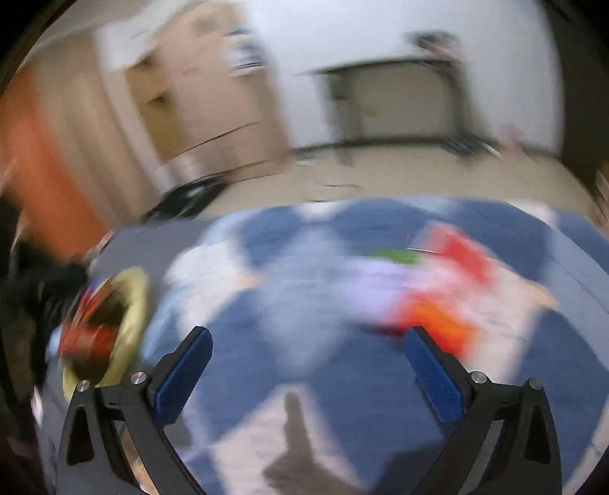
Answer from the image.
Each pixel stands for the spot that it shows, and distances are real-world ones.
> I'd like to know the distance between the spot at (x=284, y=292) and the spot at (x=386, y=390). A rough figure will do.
138 millimeters
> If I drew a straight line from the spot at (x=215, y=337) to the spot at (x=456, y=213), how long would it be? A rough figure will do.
301 millimeters
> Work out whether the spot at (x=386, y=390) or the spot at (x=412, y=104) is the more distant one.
the spot at (x=412, y=104)
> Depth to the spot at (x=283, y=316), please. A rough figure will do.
219 millimeters
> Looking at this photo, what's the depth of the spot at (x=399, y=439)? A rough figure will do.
117 millimeters
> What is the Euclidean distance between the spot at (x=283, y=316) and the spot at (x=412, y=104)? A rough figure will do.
1840 millimeters
